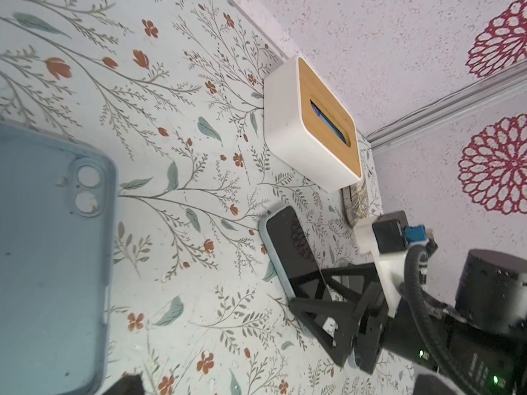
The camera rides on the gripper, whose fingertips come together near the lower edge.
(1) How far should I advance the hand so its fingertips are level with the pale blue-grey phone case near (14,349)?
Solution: About 4.6 centimetres
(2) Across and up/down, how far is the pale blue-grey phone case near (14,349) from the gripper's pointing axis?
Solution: 14.2 centimetres to the left; 3.4 centimetres down
